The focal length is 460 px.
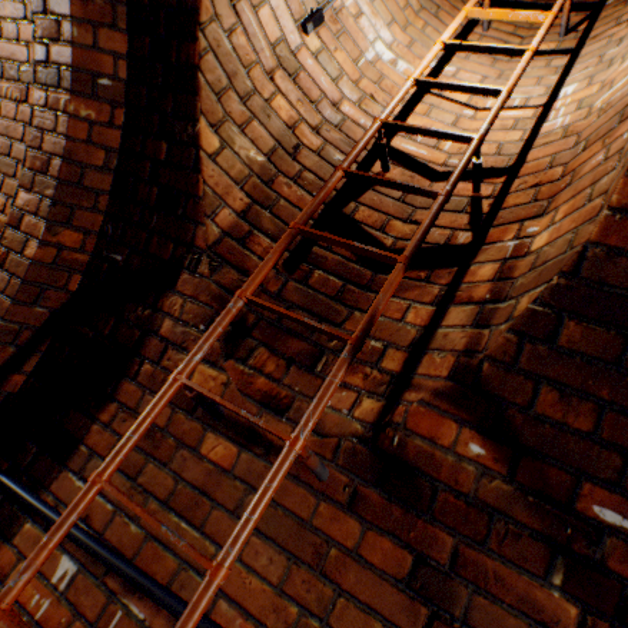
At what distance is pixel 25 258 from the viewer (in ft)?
6.30

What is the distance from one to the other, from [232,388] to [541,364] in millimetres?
997

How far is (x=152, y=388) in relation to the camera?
1781 millimetres

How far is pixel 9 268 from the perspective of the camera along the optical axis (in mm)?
1954

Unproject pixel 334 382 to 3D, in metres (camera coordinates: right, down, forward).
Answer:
(0.06, 0.18, 1.24)

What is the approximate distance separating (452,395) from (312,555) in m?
0.61

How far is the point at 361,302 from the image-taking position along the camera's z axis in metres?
1.72

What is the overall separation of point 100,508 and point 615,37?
2853 millimetres

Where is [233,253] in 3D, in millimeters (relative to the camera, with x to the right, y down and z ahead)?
(-301, -238, 1785)

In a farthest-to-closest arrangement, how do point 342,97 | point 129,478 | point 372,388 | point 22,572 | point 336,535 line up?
point 342,97 > point 129,478 > point 372,388 > point 336,535 > point 22,572

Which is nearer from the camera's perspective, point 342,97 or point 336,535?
point 336,535

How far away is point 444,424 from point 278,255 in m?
0.76

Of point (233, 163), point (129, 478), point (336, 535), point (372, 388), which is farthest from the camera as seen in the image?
point (233, 163)

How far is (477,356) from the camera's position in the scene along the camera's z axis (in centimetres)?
126

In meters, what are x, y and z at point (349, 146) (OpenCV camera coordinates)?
(0.17, -0.77, 2.05)

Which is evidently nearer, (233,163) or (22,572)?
(22,572)

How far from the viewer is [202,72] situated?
1686mm

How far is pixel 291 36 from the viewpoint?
1942mm

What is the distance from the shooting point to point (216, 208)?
1.78m

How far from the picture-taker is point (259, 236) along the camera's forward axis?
183 centimetres

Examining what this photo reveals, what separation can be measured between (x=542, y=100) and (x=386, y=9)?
0.96 meters

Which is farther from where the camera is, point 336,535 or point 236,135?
point 236,135

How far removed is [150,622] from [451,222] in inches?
65.5
